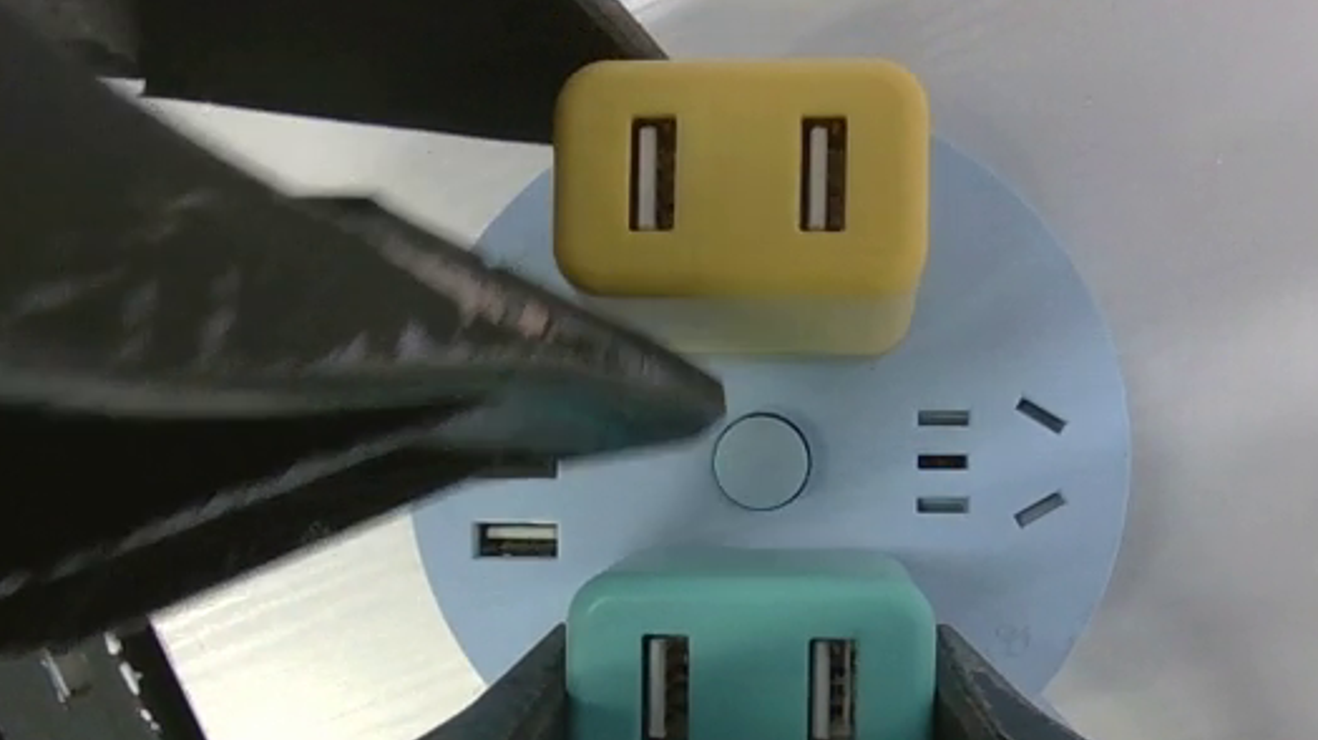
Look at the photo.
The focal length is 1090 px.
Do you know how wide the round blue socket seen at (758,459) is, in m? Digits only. 0.014
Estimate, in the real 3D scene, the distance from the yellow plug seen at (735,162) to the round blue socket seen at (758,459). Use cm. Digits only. 5.3
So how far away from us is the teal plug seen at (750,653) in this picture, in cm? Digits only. 11.6
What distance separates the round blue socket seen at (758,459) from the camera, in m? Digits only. 0.158
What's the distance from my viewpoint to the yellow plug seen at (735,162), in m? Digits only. 0.113
